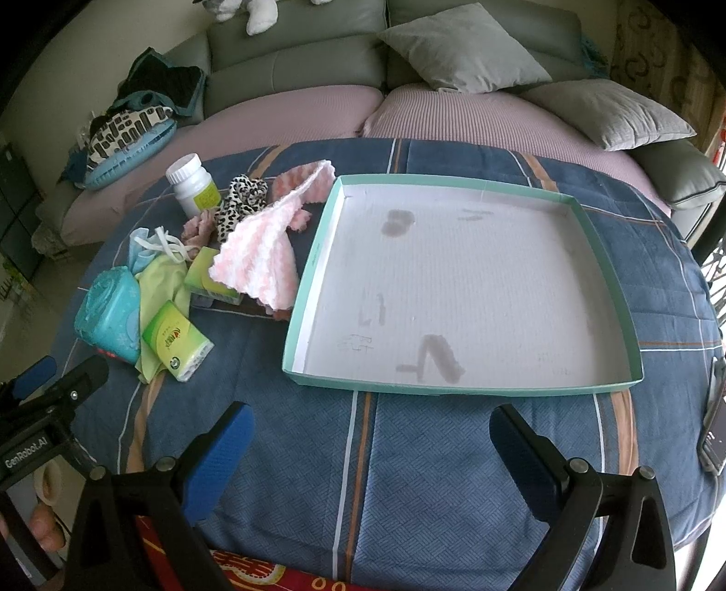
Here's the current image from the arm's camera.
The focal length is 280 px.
1. What is the distance between the camera and the tray located at column 314, row 273? A rough figure will do.
0.25 metres
2. Looking at this photo, what's the depth of the pink cloth located at column 259, row 259? A rough figure will do.
0.21 metres
3. I'm wondering how far the pink cloth located at column 259, row 259 is from the spot at pixel column 399, row 277. A rough figure will do.
0.12 metres
4. Camera-to-spot at pixel column 408, row 143 range? A rough figure will do.
0.41 metres
5. what is distance of the spot at pixel column 152, row 202 to the camera
A rough figure will do.
0.42 metres
6. how much deeper in the frame is the spot at pixel column 399, row 277 than the spot at pixel column 397, row 383
A rough figure will do.
0.05 metres
7. Say the depth of the spot at pixel column 236, row 483. A rough figure will do.
0.16 metres
